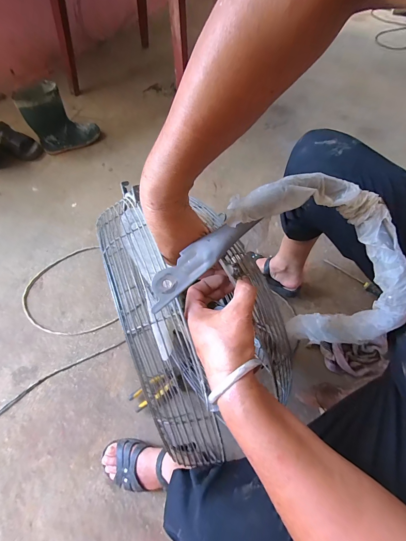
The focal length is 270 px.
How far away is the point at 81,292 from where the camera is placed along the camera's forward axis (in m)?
0.836

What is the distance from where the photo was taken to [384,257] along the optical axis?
0.318 meters

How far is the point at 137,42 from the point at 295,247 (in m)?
1.534

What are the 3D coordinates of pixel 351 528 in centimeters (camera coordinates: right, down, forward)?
(10.6, 18.4, 19.5)

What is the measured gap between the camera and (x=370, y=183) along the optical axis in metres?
0.419

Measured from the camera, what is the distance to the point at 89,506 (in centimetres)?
61.2

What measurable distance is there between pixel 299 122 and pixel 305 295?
0.802 meters

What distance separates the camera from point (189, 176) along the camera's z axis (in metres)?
0.246

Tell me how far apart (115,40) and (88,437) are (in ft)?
5.896

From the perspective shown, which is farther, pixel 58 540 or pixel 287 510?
pixel 58 540

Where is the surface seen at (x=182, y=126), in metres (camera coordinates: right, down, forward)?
(-0.017, -0.116, 0.216)

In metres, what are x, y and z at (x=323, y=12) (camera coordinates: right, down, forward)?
(0.077, -0.166, 0.171)

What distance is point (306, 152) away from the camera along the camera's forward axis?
446mm

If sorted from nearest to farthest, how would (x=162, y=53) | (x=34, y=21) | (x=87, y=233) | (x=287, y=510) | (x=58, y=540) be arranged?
1. (x=287, y=510)
2. (x=58, y=540)
3. (x=87, y=233)
4. (x=34, y=21)
5. (x=162, y=53)

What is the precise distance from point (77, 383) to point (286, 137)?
4.068 feet

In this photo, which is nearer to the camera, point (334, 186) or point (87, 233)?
point (334, 186)

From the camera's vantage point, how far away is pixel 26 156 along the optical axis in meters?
1.063

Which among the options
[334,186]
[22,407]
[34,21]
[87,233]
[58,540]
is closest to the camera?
[334,186]

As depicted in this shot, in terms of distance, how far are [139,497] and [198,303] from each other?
1.949ft

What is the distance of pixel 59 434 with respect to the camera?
66.5 cm

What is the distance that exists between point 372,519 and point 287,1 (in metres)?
0.352

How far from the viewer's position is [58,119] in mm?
1006

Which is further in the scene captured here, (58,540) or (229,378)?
(58,540)
